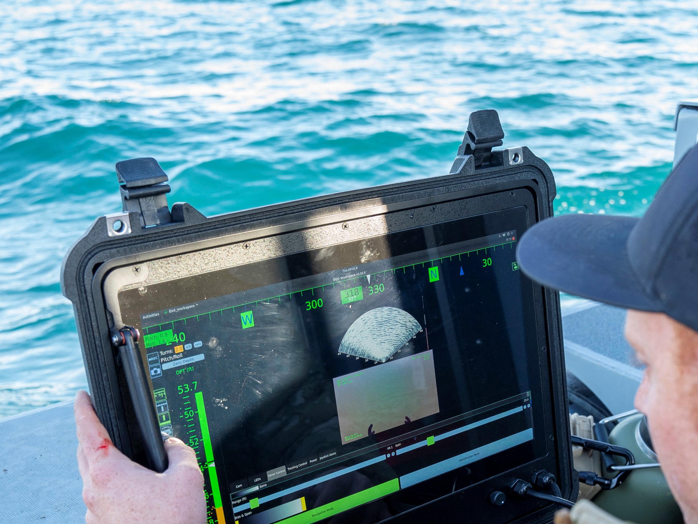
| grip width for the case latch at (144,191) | 4.1 centimetres |
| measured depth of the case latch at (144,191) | 89.2 centimetres |
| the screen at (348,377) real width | 34.5 centimetres |
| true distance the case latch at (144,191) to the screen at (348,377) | 23.8 centimetres |
